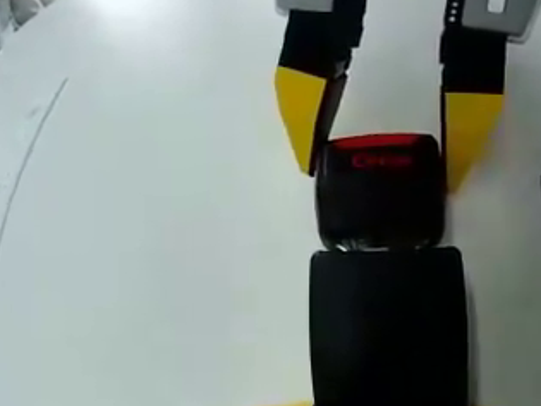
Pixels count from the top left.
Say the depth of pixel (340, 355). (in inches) 3.7
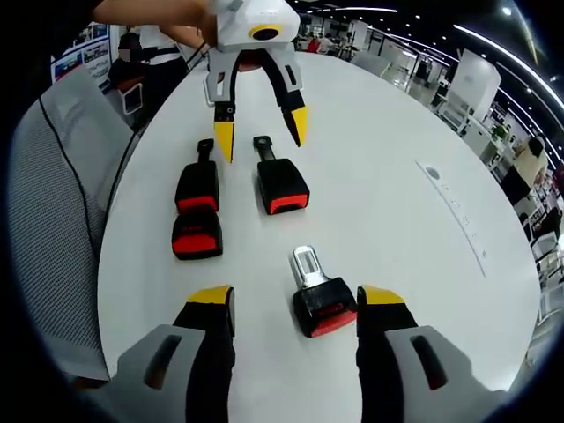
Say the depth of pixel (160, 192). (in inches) 8.7
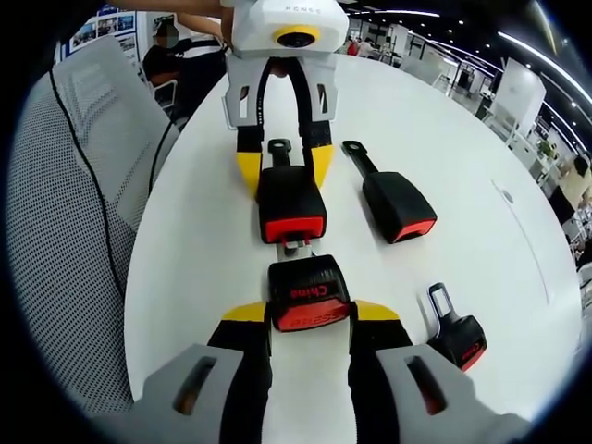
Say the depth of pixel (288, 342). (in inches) 4.6
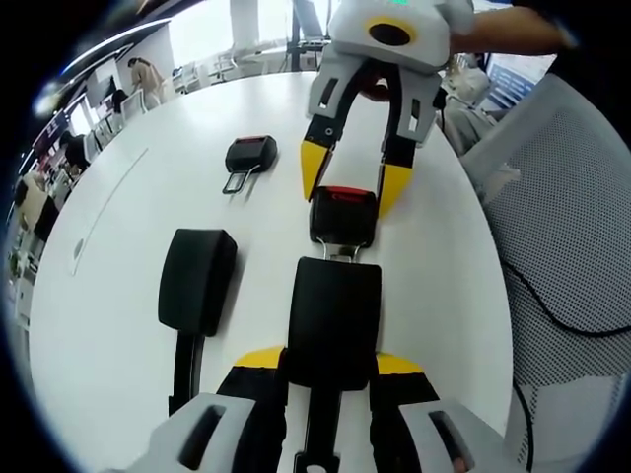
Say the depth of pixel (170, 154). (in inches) 9.5
